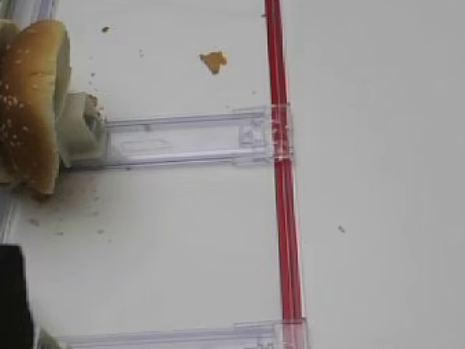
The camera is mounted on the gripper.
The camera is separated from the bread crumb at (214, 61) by 45 cm.
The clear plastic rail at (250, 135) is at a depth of 41 cm.
